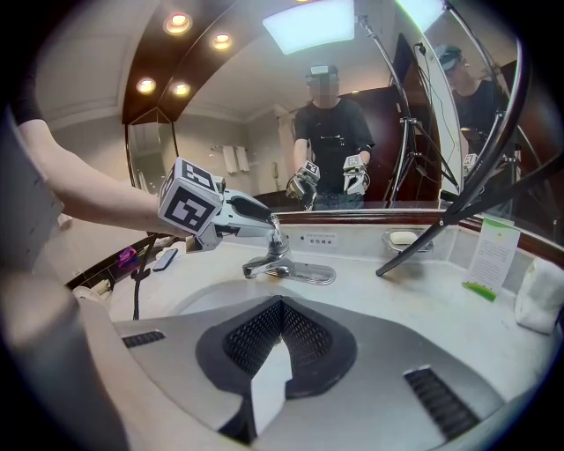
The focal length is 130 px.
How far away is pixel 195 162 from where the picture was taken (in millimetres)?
1216

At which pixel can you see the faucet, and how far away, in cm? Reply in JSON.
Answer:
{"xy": [291, 269], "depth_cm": 34.1}

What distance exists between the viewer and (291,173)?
1.870 meters

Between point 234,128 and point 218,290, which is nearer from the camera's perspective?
point 218,290

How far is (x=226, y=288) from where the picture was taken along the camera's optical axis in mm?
332

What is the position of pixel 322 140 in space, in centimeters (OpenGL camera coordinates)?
(25.9, 62.4, -81.0)

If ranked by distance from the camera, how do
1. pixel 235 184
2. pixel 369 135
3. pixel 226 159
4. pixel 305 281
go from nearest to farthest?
pixel 305 281 < pixel 369 135 < pixel 226 159 < pixel 235 184

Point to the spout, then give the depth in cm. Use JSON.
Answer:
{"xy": [251, 267], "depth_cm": 24.7}

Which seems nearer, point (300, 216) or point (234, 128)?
point (300, 216)

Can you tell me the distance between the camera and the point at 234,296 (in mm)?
302

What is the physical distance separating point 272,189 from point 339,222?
1.811 meters

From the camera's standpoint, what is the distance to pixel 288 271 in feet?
1.106

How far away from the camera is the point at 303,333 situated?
7.6cm

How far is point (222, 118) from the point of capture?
1.390 metres

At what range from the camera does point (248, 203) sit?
0.277 meters

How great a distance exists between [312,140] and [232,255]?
0.912 meters

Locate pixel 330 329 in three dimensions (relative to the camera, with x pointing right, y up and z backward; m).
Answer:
(0.026, -0.056, -0.061)

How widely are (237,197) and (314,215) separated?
0.204 m

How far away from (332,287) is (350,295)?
43 millimetres
